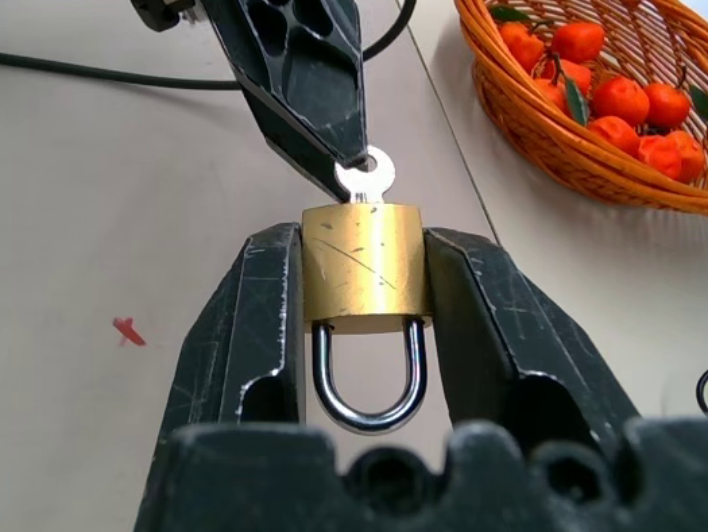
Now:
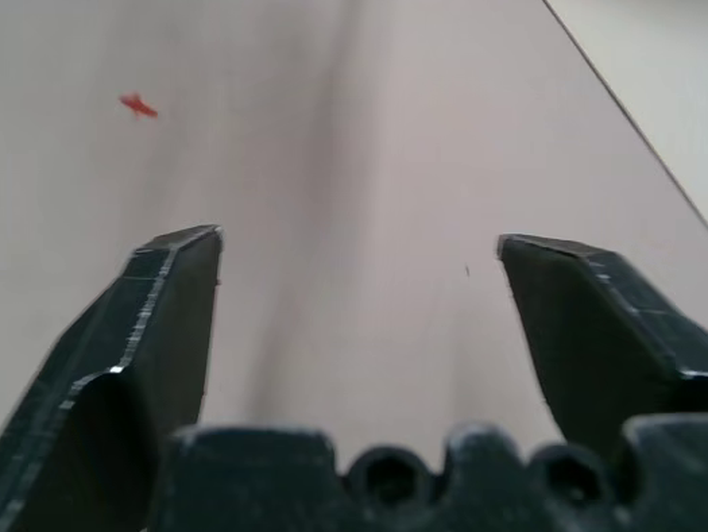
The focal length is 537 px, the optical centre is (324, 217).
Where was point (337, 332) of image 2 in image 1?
out of view
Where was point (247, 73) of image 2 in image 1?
hidden
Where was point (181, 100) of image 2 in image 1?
[169, 336]
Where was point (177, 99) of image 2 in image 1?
[166, 334]
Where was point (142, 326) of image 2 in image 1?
on the gripper
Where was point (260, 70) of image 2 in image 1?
hidden
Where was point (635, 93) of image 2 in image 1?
hidden
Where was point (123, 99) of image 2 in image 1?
[117, 322]
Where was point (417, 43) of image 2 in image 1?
hidden
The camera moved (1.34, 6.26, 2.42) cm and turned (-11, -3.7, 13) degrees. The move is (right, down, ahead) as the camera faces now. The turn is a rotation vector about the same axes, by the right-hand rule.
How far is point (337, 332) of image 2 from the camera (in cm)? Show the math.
Match in image 1: out of view, so can't triangulate
Depth by eye ≈ 17.4 cm
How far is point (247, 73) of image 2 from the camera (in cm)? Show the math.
Match in image 1: hidden, so can't triangulate
Depth by eye ≈ 21.9 cm
